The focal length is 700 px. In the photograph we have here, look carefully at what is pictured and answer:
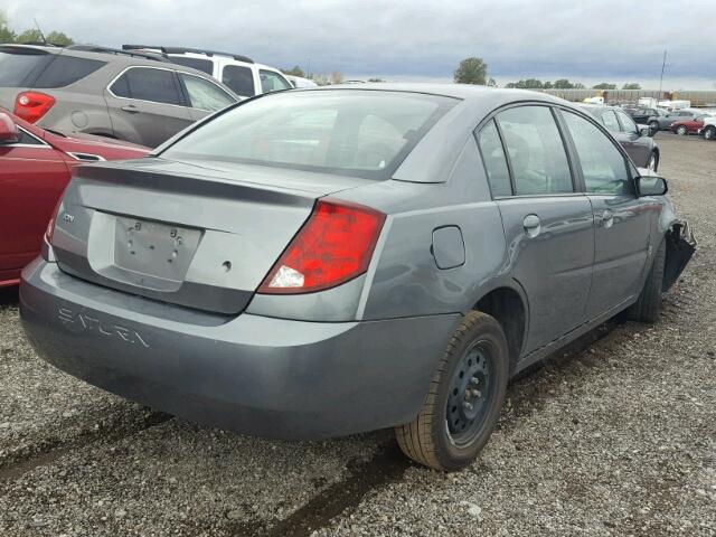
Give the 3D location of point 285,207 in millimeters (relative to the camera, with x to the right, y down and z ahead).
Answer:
(-228, -193, 2203)

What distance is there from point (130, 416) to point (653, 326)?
141 inches

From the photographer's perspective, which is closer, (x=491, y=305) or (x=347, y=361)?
(x=347, y=361)

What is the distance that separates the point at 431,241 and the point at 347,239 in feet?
1.14

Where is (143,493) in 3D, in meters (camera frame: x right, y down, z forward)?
(-0.79, 0.83, 2.56)

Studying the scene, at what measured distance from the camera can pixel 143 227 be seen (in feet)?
7.86

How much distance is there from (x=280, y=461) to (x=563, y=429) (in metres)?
1.34

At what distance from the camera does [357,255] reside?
2176 millimetres

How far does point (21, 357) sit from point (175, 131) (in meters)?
4.57

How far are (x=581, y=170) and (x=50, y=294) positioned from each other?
8.50 ft

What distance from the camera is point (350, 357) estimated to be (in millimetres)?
2158

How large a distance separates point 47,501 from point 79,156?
2915mm

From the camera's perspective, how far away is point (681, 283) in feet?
20.2

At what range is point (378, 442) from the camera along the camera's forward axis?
9.97 feet

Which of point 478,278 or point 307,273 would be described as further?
point 478,278

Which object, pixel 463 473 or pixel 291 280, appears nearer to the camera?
pixel 291 280

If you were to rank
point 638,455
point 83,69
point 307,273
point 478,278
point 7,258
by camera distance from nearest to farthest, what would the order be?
1. point 307,273
2. point 478,278
3. point 638,455
4. point 7,258
5. point 83,69

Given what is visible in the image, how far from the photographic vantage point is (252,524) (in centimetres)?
242

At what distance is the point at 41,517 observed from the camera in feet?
7.83

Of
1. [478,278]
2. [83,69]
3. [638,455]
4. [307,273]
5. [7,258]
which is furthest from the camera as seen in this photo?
[83,69]

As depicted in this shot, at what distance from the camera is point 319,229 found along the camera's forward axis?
2.18m

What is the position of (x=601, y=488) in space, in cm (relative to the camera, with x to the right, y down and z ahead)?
(96, 87, 276)

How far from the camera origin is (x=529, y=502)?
2633 mm
